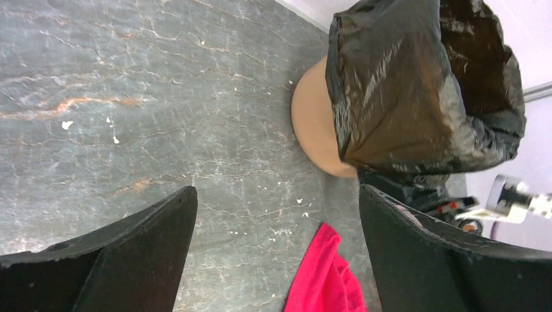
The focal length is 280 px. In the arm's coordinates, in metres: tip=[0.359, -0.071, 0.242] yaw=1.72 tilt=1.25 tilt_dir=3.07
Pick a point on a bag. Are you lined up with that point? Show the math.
Bag: at (424, 78)
Where the gripper would land if lowered straight down: (172, 220)
Gap right in the picture ≈ 0.155 m
Gap up in the picture ≈ 0.119 m
Picture right, in the arm's axes = (cos(yaw), sin(yaw)) = (cos(1.72), sin(1.72)) = (-0.149, 0.989)
Picture up, in the arm's axes = (-sin(yaw), cos(yaw)) = (-0.989, -0.149)
Move = gap right × picture right + gap up × picture up = 0.155 × (-0.149, 0.989) + 0.119 × (-0.989, -0.149) = (-0.141, 0.136) m
Goal = tip + move = (0.359, -0.071) + (-0.141, 0.136) = (0.218, 0.065) m
Length of the move = √((-0.141)² + 0.136²) = 0.196 m
Lined up (within 0.02 m)? 0.196 ≥ 0.02, so no
